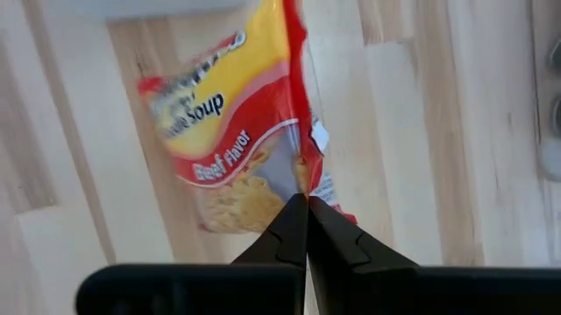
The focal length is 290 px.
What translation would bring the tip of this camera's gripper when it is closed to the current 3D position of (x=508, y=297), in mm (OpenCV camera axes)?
(18, -1, -74)

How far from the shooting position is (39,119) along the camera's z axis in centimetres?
18.3

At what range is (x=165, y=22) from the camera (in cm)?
19.1

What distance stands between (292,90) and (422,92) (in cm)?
17.3

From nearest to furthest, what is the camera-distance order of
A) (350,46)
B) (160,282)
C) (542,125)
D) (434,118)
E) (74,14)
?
(160,282), (74,14), (350,46), (434,118), (542,125)

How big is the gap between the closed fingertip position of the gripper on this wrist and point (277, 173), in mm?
18

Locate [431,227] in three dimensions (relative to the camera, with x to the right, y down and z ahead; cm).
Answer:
(13.5, 6.2, 25.3)

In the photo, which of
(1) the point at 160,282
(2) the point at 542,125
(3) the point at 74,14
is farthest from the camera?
(2) the point at 542,125

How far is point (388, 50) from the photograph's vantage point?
0.741 ft

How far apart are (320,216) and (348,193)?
6.18 inches

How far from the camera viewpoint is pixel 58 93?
0.18 meters

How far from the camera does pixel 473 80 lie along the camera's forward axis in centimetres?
24.5

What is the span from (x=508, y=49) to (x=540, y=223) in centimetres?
17.3

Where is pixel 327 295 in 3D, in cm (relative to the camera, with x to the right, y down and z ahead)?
(1.2, 3.6, 7.4)

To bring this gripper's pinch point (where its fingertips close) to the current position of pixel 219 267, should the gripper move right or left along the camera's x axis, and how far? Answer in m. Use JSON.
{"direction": "left", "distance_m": 0.018}

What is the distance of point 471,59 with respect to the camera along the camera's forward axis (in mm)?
242

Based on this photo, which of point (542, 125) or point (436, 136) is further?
point (542, 125)

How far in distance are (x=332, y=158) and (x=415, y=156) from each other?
0.07 meters

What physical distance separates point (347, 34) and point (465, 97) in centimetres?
12.0

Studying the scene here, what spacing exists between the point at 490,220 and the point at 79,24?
0.37 m

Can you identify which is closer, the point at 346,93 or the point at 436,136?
the point at 346,93

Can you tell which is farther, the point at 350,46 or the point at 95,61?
the point at 350,46

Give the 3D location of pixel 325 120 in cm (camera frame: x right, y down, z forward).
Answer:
(3.5, -3.0, 22.2)

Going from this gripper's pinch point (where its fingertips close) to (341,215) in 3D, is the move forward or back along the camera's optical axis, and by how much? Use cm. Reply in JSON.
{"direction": "back", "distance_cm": 2.5}

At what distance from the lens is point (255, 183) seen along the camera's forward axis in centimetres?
11.9

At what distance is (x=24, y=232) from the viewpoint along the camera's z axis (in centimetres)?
18.9

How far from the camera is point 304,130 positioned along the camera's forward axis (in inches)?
4.31
